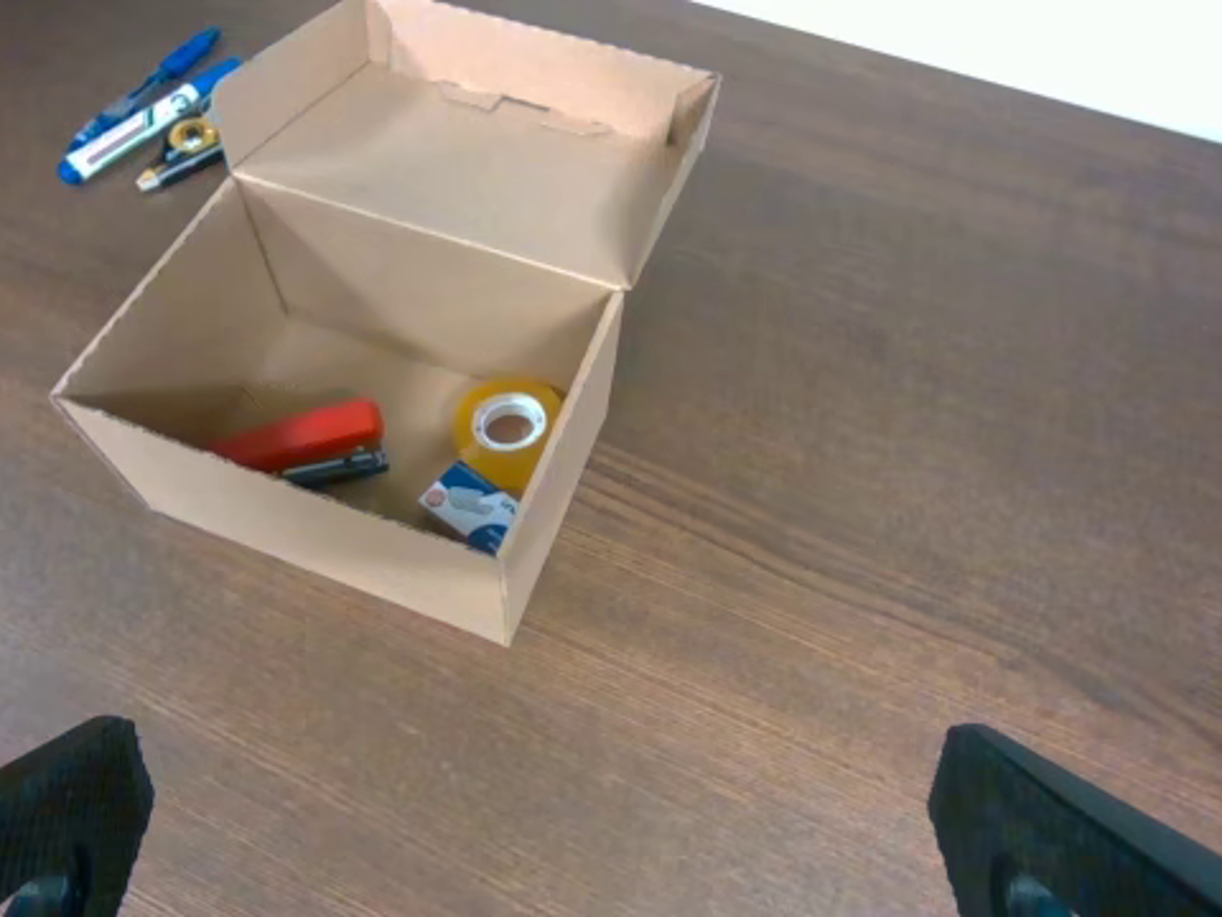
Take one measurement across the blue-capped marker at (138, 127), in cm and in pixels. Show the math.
Real size ≈ 13.7 cm
Opposite edges: (61, 177), (237, 65)
Apparent size = √((237 - 61)² + (177 - 65)²) = 209 px
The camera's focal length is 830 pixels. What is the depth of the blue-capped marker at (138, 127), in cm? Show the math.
Distance from the camera = focal length · real size / apparent size = 830 · 13.7 / 209 = 54.4 cm
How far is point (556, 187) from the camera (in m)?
0.40
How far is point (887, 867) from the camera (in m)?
0.33
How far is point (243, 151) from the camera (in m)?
0.38
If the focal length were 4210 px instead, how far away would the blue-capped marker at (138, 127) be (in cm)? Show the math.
Distance from the camera = focal length · real size / apparent size = 4210 · 13.7 / 209 = 276.0 cm
